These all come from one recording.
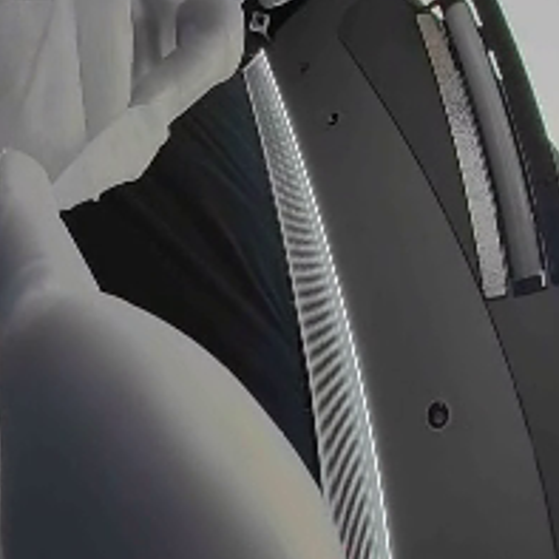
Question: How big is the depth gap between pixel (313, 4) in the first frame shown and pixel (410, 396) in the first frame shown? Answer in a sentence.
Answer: It's 1.27 meters farther away.

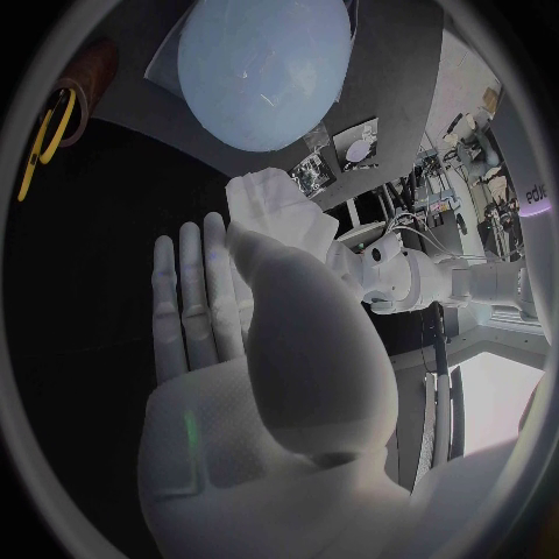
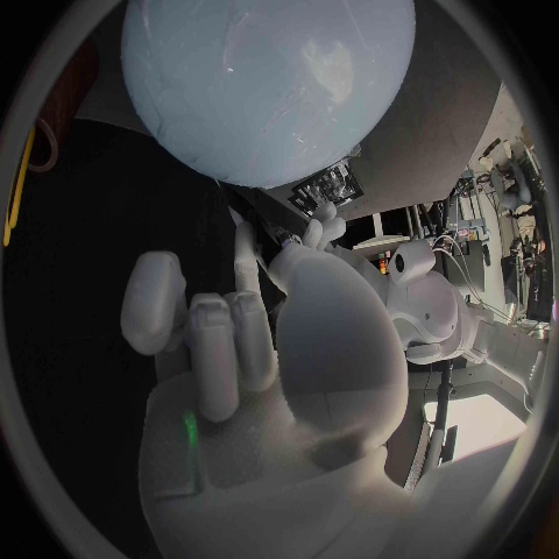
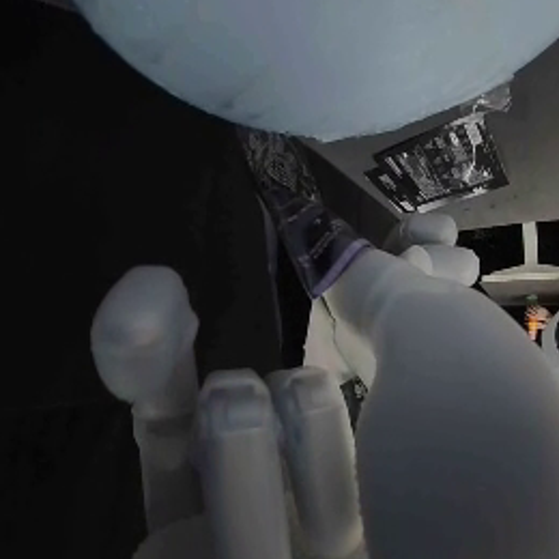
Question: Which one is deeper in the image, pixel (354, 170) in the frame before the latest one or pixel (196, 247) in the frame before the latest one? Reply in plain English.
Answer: Pixel (196, 247) in the frame before the latest one, I'd say.

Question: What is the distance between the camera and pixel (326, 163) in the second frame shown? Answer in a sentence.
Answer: It's roughly 0.42 meters from the lens.

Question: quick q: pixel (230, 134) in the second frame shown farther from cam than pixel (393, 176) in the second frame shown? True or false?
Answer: False.

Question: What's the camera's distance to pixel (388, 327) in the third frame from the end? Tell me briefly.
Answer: Close to 2.35 meters.

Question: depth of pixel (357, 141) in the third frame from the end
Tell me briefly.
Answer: 0.35 meters from the camera.

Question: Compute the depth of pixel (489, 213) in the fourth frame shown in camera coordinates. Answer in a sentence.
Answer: Its depth is about 0.50 meters.

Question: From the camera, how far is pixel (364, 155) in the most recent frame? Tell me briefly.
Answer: Approximately 0.42 meters.

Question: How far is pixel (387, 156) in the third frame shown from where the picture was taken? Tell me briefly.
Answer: Maybe 0.28 meters.

